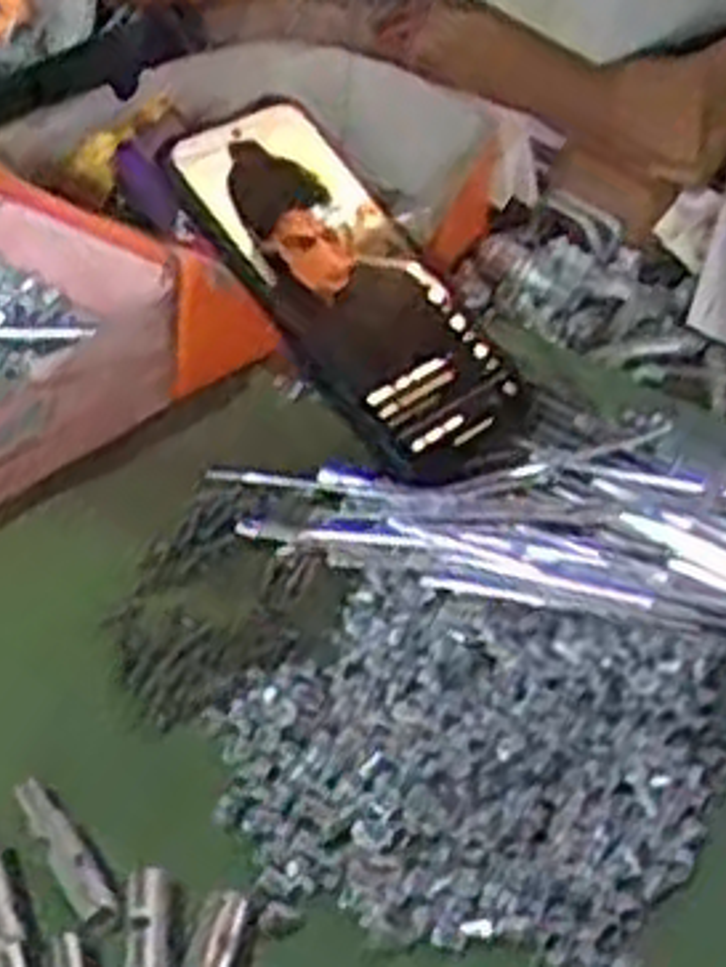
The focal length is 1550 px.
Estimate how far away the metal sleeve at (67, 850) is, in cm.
41.5
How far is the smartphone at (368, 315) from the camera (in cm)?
57.8
